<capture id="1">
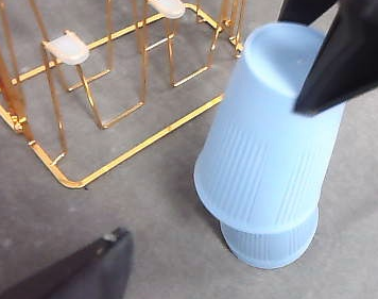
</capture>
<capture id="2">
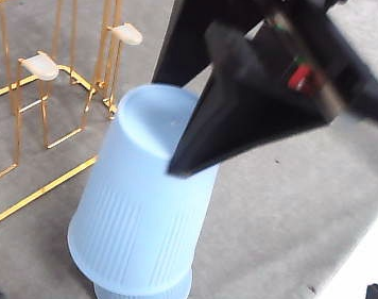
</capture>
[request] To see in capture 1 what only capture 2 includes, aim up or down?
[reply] Up
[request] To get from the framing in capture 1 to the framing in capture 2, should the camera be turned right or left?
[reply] Right
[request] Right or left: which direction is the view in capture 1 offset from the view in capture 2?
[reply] Left
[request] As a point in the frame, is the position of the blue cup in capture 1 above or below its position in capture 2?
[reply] Above
